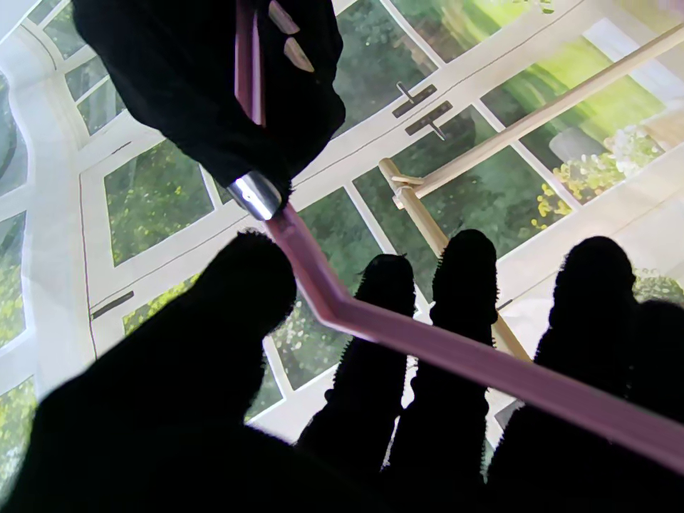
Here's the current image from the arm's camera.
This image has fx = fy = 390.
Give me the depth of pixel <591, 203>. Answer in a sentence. Its depth is about 0.427 m.
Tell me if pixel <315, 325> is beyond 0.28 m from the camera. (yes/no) yes
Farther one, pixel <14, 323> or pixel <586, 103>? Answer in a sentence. The farther one is pixel <14, 323>.
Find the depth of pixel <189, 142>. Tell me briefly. 0.155 m, roughly.
